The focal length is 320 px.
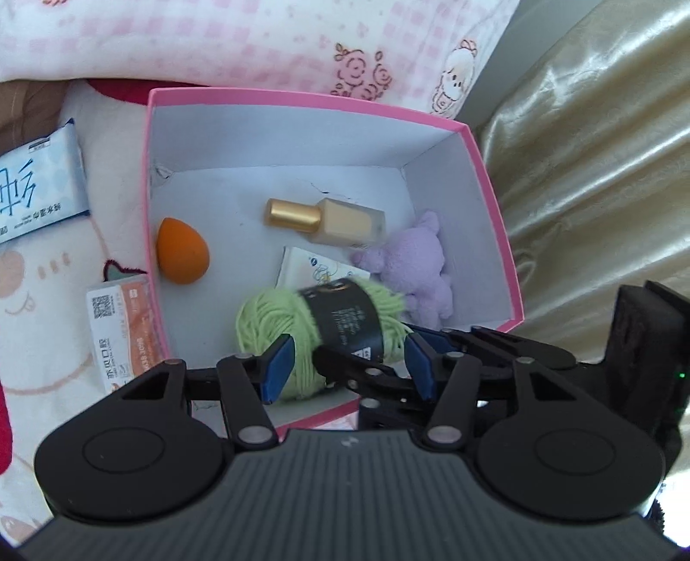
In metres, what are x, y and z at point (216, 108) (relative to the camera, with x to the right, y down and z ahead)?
(-0.086, -0.103, 0.180)

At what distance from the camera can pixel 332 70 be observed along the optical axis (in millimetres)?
291

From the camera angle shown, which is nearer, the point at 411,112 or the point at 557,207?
the point at 411,112

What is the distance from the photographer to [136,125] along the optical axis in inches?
8.78

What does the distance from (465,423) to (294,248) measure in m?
0.22

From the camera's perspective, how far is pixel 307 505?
0.134ft

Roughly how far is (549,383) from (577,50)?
0.62 meters

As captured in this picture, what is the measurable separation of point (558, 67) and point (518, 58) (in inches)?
8.66

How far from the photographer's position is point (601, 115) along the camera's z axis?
44.0 cm

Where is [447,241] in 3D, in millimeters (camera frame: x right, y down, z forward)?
(108, -28, 339)

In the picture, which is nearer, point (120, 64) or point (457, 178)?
point (120, 64)

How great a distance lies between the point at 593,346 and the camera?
0.49 meters

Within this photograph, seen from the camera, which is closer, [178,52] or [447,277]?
[178,52]

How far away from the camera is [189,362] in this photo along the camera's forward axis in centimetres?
21.9

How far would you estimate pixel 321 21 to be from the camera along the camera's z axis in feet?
0.80

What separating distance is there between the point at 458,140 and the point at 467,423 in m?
0.30

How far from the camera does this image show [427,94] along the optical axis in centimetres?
36.4

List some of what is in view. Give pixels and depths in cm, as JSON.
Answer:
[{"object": "lilac plush toy", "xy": [414, 268], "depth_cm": 30.9}, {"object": "pink cardboard box", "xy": [496, 207], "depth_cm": 28.1}, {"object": "gold-capped bottle", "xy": [328, 218], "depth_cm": 27.4}, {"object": "orange egg-shaped sponge", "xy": [181, 250], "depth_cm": 20.9}]
